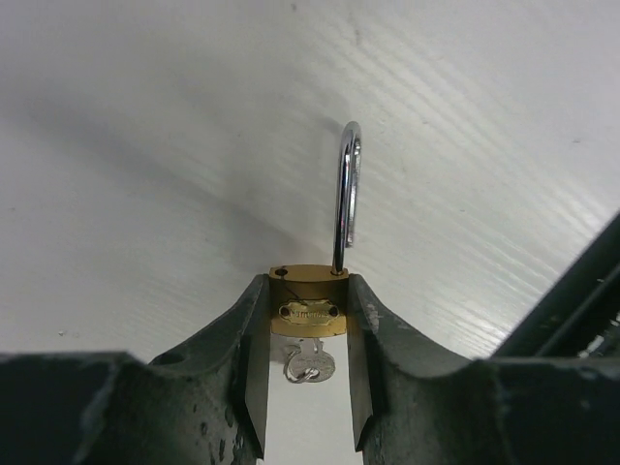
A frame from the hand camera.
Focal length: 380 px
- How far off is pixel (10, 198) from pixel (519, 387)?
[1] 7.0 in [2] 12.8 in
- [1]
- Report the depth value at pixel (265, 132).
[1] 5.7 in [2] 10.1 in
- [1]
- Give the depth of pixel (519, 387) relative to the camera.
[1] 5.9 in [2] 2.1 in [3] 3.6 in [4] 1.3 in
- [4]
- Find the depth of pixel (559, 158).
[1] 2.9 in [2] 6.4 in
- [2]
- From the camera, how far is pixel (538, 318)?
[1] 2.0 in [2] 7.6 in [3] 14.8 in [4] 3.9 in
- [2]
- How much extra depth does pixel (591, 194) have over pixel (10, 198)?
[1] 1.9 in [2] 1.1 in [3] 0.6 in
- [2]
